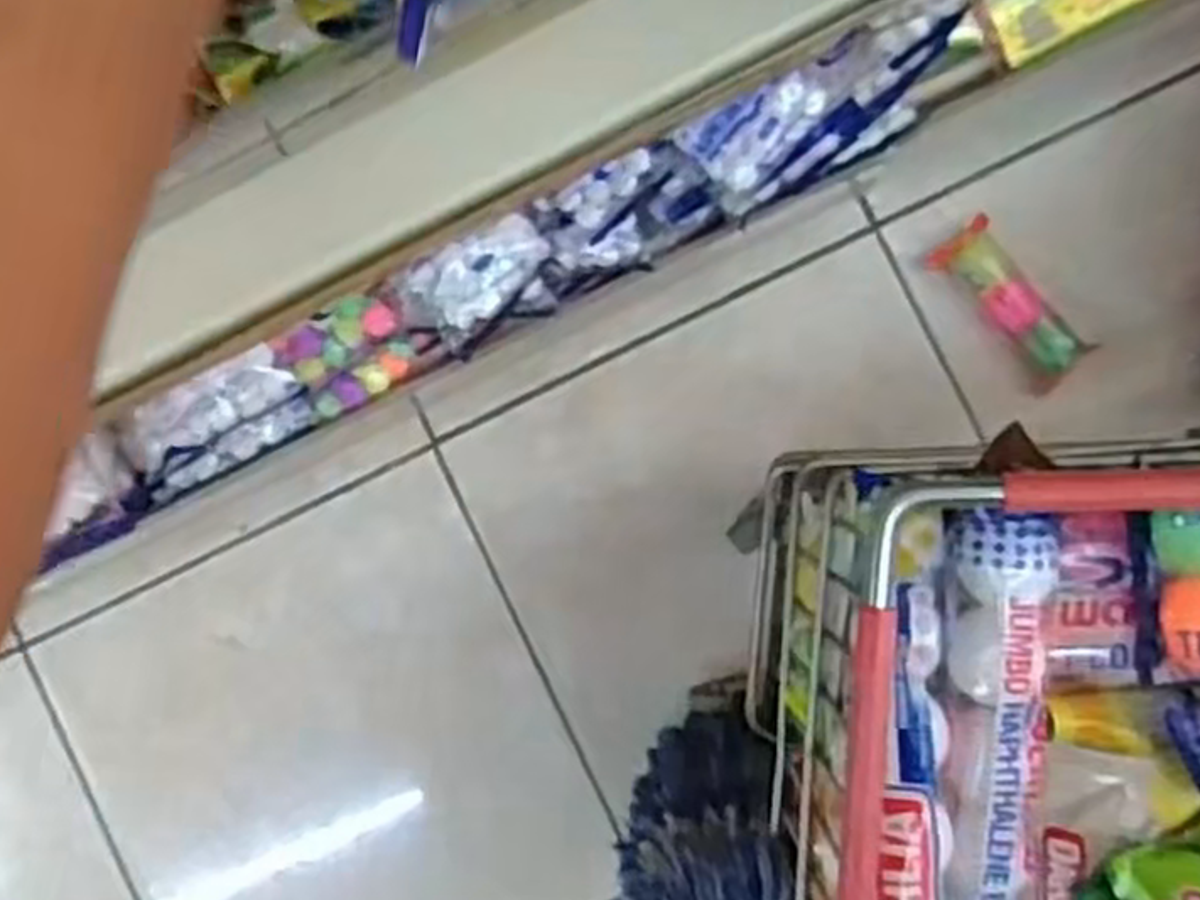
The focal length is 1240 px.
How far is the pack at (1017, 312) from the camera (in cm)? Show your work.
Edges: (950, 235), (1071, 372)
True size ≈ 14.0 cm
Apparent size = √((1071 − 950)² + (372 − 235)²) = 183 px
Distance from the camera = focal length × true size ÷ apparent size = 1240 × 14.0 ÷ 183 = 94.9 cm
